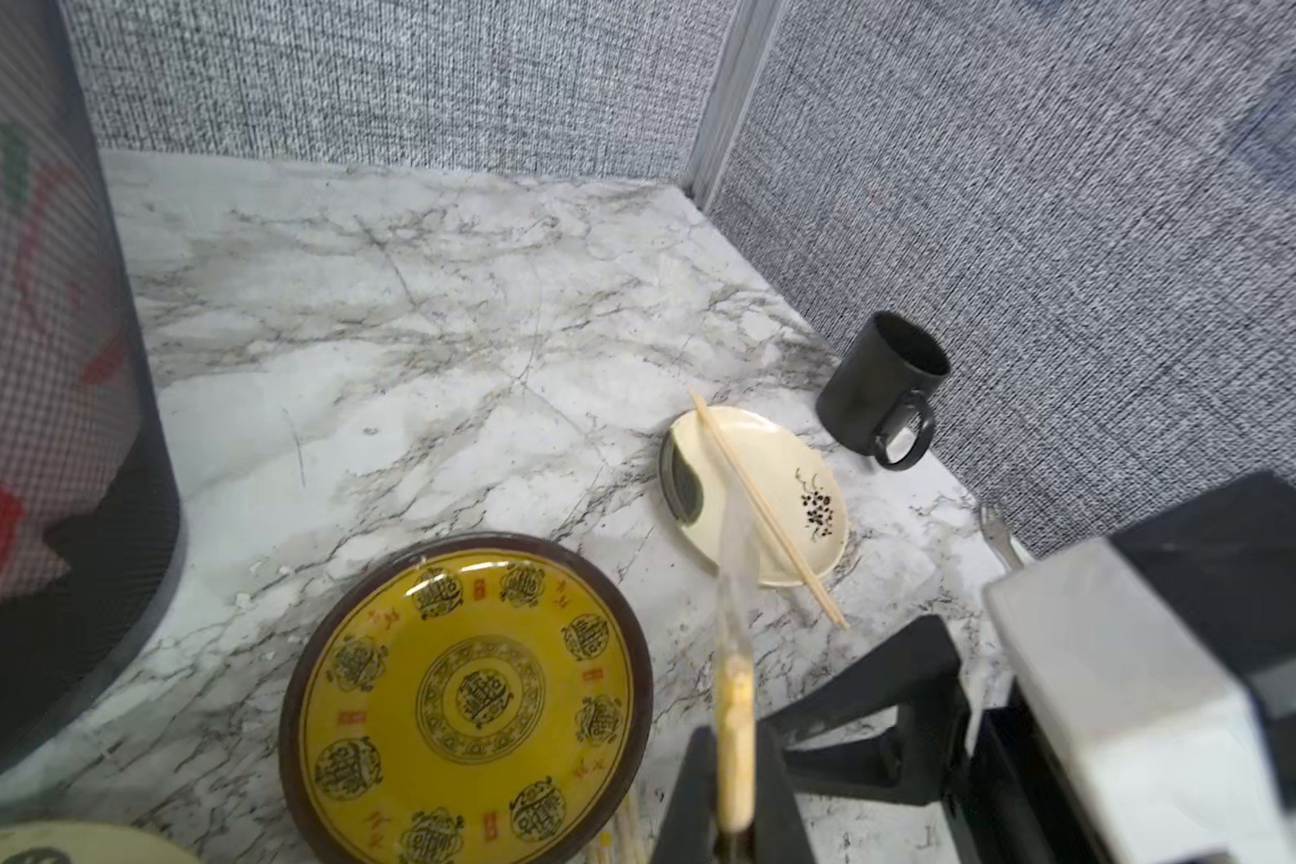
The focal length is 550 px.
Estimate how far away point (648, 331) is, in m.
0.479
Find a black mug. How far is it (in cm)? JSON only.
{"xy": [884, 381], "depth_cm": 44.8}
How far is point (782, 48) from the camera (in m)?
0.642
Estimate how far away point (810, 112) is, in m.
0.636
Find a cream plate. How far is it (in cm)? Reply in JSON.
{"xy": [791, 470], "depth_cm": 43.0}
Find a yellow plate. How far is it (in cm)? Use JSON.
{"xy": [468, 700], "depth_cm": 24.5}
